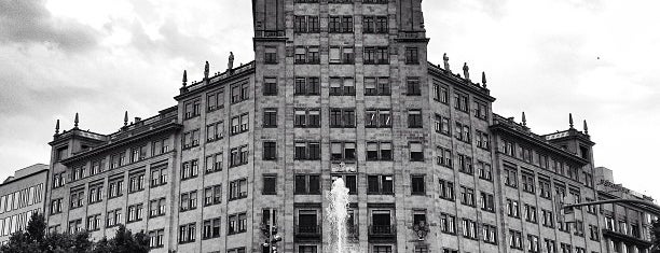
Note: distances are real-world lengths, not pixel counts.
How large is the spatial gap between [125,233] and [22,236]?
766 cm

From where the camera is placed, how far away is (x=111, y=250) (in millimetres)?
68812

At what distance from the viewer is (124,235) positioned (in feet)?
230

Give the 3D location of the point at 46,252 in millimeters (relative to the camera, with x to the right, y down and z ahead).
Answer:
(-18995, 8466, 65312)

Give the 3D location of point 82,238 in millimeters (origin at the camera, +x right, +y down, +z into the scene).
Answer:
(-17719, 8030, 69688)

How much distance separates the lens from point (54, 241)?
66750mm

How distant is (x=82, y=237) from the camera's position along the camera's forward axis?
6969 cm

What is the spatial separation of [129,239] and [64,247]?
487 centimetres

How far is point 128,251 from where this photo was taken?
69.3 metres

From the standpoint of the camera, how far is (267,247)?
44781 mm

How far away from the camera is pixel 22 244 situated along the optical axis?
64125mm

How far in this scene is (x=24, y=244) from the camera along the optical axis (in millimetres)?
64062

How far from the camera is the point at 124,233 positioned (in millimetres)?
70688

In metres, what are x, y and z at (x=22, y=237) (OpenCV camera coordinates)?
(-20.98, 7.57, 66.31)
